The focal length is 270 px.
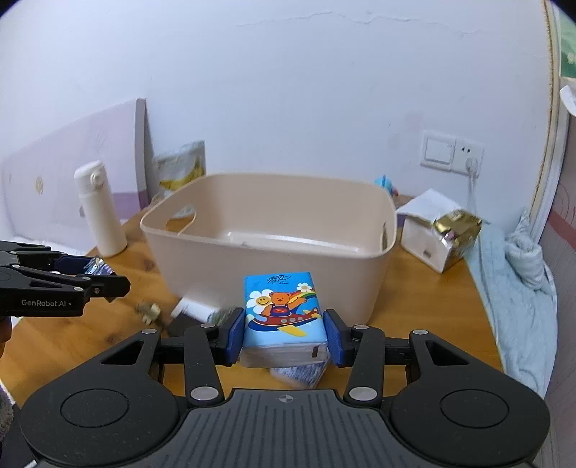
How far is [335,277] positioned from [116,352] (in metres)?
0.199

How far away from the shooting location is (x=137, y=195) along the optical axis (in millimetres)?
729

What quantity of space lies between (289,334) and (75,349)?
338 mm

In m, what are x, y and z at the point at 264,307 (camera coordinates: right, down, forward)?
(-0.012, 0.029, 0.137)

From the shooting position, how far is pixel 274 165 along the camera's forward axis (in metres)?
0.699

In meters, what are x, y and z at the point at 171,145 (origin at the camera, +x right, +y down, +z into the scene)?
(-0.354, -0.329, 0.728)

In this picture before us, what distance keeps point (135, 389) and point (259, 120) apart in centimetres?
69.5

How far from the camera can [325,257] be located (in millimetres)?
229

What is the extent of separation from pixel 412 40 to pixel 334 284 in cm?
60.6

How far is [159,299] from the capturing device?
1.166 ft

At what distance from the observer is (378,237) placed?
1.208 ft

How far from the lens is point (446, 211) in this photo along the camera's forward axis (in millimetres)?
411

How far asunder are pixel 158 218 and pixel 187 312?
13.1 cm

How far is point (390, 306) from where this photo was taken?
33.3 centimetres

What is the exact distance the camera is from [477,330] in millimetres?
281

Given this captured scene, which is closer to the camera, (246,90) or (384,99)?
(384,99)

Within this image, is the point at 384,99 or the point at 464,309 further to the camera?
the point at 384,99

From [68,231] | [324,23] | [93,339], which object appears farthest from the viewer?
[68,231]

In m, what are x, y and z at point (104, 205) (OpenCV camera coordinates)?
(-0.330, -0.086, 0.399)

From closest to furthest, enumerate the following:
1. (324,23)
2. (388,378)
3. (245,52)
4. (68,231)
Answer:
(388,378)
(324,23)
(245,52)
(68,231)

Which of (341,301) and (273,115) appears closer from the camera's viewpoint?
(341,301)

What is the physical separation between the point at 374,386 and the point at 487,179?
751 millimetres

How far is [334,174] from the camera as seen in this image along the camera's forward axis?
672 mm
